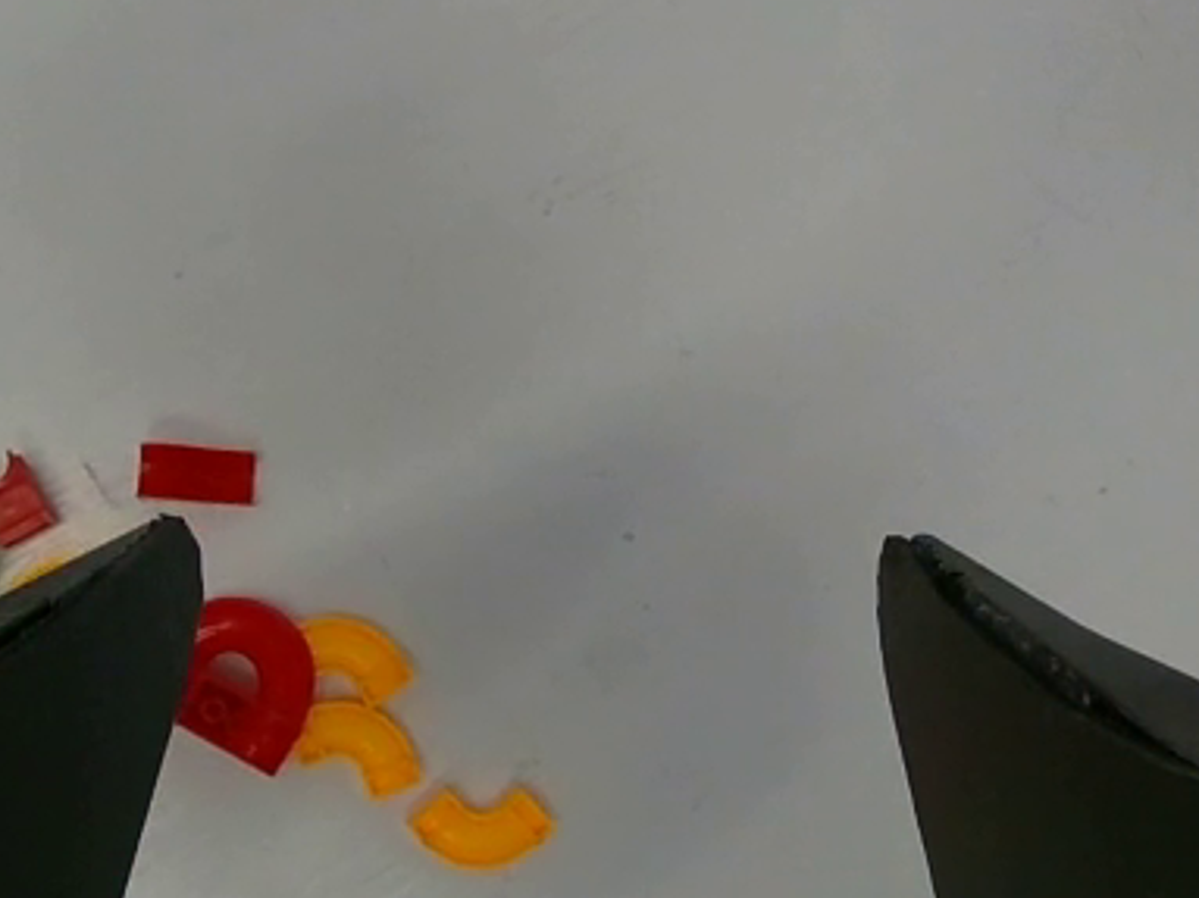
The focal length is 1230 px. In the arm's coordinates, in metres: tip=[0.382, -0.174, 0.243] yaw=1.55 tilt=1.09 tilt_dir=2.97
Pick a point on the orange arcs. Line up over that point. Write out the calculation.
Orange arcs: at (483, 827)
Where the gripper would land: (361, 602)
Error right in the image ≈ 0.038 m
Error up in the image ≈ -0.065 m
Image right, in the arm's axes = (cos(yaw), sin(yaw)) = (cos(1.55), sin(1.55)) = (0.021, 1.000)
Image up, in the arm's axes = (-sin(yaw), cos(yaw)) = (-1.000, 0.021)
Move = error right · image right + error up · image up = 0.038 · (0.021, 1.000) + (-0.065) · (-1.000, 0.021) = (0.066, 0.037) m
New position = tip + move = (0.382, -0.174) + (0.066, 0.037) = (0.448, -0.137) m
Distance to move = √(0.066² + 0.037²) = 0.076 m
Lined up to begin with (within 0.02 m)? 0.076 ≥ 0.02, so no
